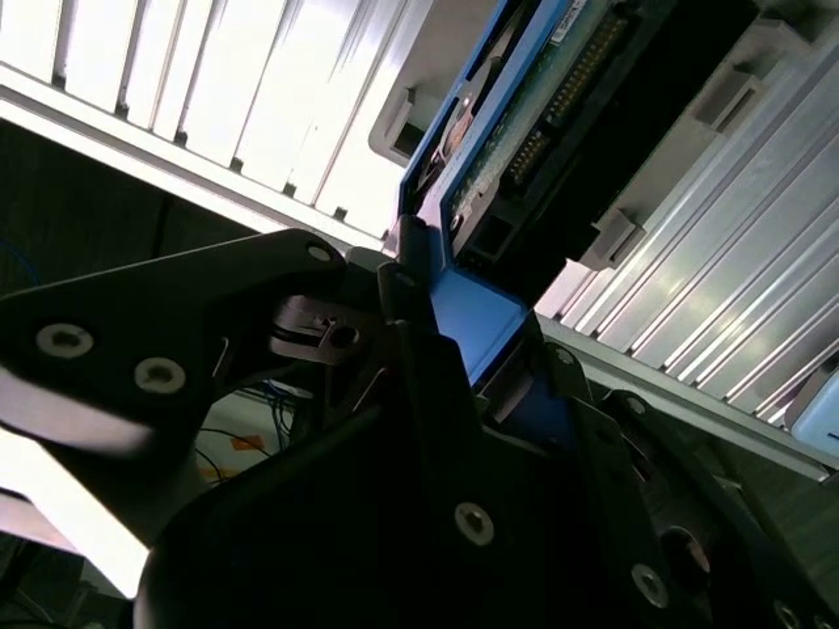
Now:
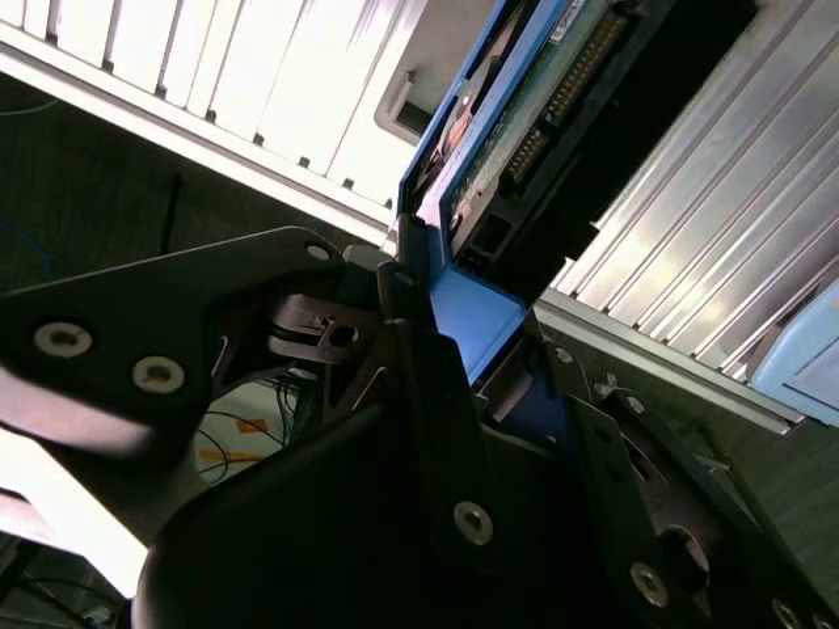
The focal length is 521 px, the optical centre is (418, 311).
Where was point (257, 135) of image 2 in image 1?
[235, 160]
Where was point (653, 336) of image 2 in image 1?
[681, 378]
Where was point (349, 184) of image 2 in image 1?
[341, 214]
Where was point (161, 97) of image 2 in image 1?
[123, 117]
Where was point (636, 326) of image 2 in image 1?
[663, 369]
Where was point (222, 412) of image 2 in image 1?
[216, 429]
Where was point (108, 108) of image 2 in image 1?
[61, 129]
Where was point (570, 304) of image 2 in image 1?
[590, 345]
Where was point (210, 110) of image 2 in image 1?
[180, 132]
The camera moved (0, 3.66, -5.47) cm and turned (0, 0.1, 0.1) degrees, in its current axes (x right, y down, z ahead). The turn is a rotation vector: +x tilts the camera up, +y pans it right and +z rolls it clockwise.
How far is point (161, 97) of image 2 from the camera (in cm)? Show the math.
In image 1: (123, 117)
Lens distortion: small
With the camera's turn undone = (123, 117) rotated by (0, -0.1, -0.1) degrees = (121, 117)
Shift in x = 121 - 161 = -40 px
Pixels from centre = 121 - 418 = -297 px
Depth = (focal length · move right - pixels from centre · move ahead) / shift = (521 · 0 - (-297) · (-5.47)) / (-40) = (0 - 1624.59) / (-40) = -1624.59 / (-40) = 40.6 cm
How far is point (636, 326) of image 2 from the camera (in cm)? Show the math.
In image 1: (663, 369)
Lens distortion: small
With the camera's turn undone = (663, 369) rotated by (0, -0.1, -0.1) degrees = (662, 369)
Shift in y = 369 - 326 = 43 px
Pixels from centre = 369 - 311 = 58 px
Depth = (focal length · move down - pixels from centre · move ahead) / shift = (521 · 3.66 - 58 · (-5.47)) / 43 = (1906.86 - (-317.26)) / 43 = 2224.12 / 43 = 51.7 cm
